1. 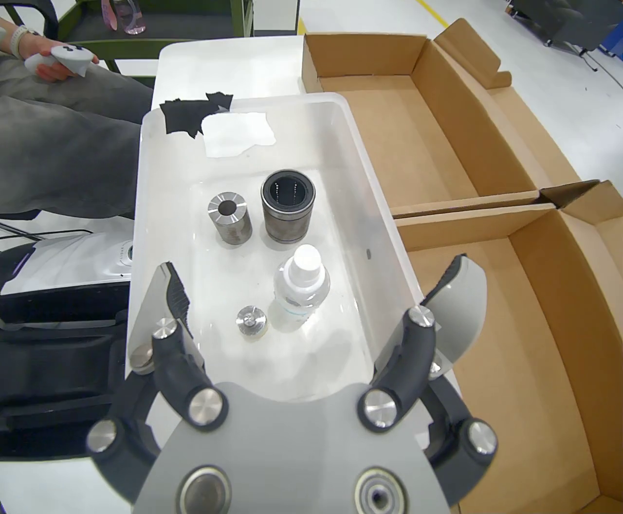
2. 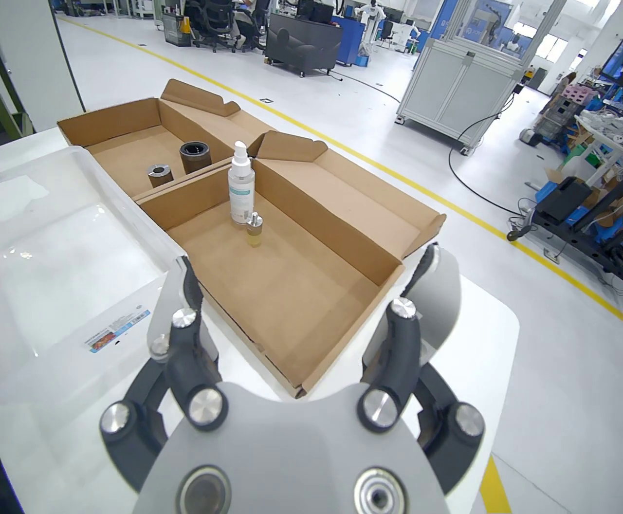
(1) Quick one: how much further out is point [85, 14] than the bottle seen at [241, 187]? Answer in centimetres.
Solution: 374.6 cm
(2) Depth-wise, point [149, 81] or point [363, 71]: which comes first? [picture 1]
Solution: point [363, 71]
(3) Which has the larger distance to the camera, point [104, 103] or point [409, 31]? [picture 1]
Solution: point [409, 31]
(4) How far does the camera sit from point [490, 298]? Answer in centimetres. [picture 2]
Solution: 40.6 cm
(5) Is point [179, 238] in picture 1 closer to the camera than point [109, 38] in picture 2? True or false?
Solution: true
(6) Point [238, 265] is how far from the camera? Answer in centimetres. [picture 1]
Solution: 26.2 cm
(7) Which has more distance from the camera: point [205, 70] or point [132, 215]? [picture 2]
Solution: point [205, 70]
